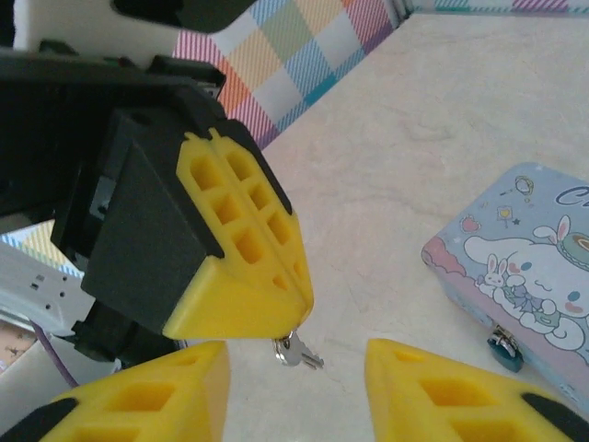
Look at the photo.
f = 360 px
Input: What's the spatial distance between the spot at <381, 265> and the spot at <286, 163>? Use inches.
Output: approximately 12.0 inches
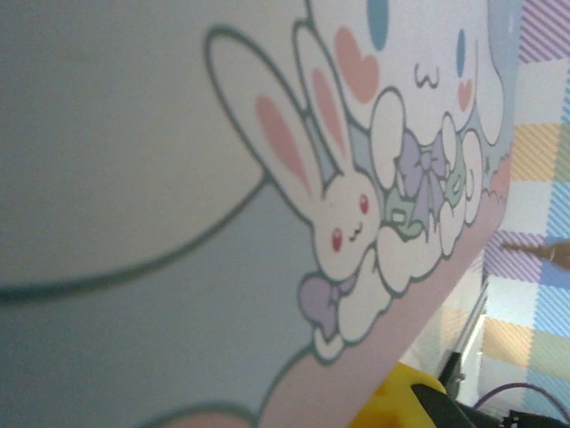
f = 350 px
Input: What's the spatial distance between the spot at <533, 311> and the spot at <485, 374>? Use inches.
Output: approximately 6.8 inches
